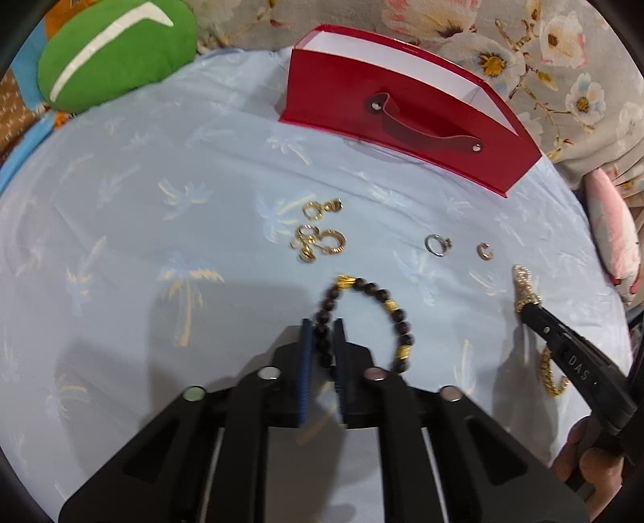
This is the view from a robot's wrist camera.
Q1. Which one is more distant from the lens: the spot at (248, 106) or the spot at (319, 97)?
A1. the spot at (248, 106)

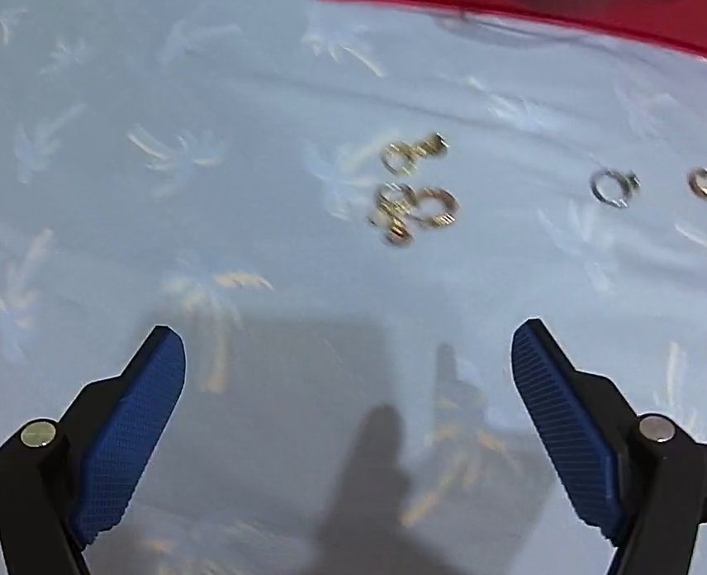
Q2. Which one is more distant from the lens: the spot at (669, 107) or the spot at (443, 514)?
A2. the spot at (669, 107)

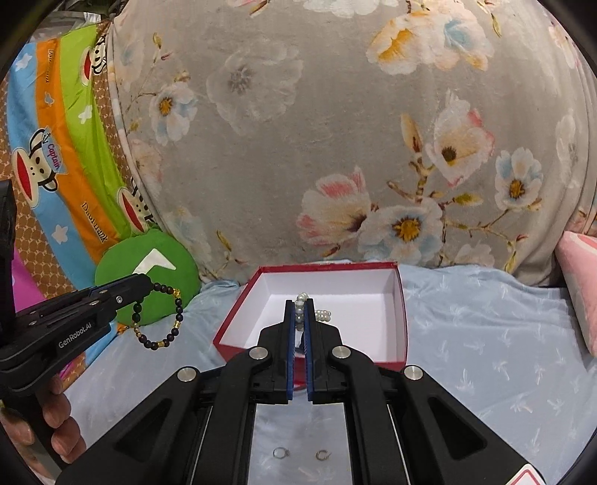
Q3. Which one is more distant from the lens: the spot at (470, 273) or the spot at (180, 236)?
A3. the spot at (180, 236)

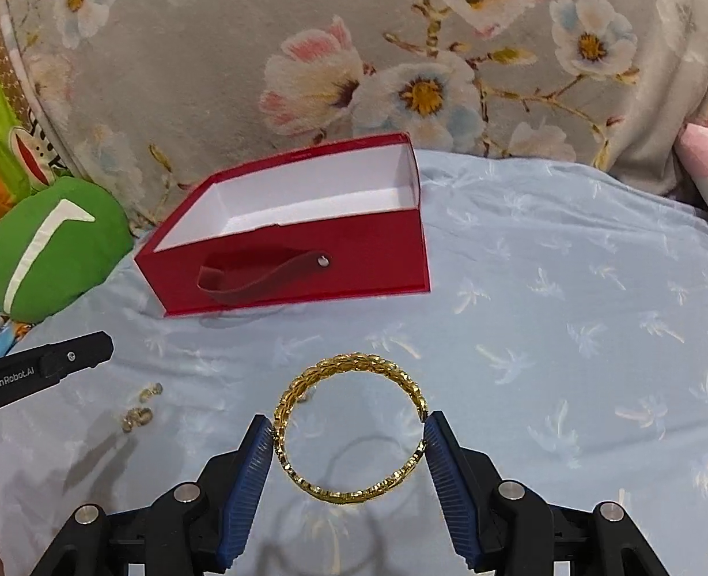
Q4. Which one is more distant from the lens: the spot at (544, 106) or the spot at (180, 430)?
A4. the spot at (544, 106)

